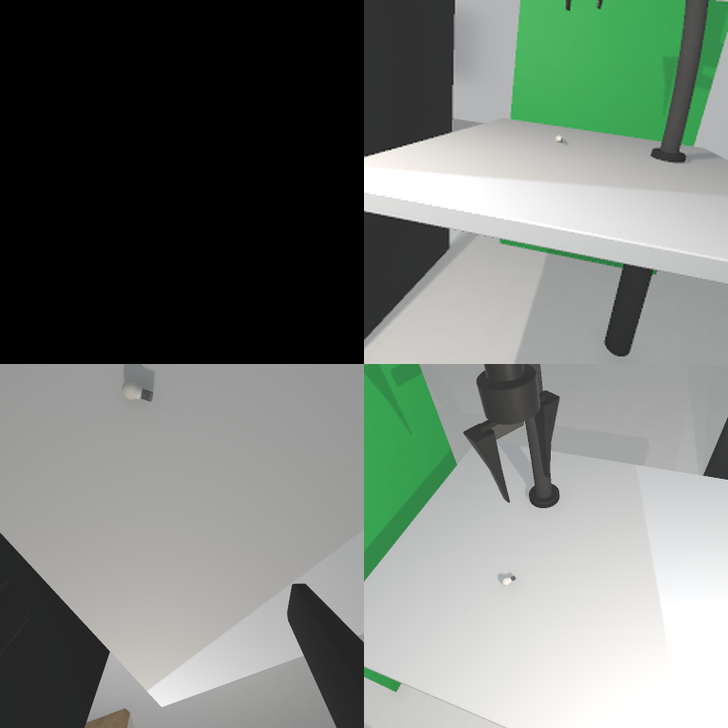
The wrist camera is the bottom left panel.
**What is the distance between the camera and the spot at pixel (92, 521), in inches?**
16in.

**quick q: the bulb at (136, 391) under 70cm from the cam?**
Yes.

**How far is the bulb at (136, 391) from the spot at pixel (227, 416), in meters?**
0.11m.

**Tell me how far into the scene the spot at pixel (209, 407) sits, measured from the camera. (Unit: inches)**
14in.

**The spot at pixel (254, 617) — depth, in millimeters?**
484mm.

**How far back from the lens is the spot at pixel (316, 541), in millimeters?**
418mm.

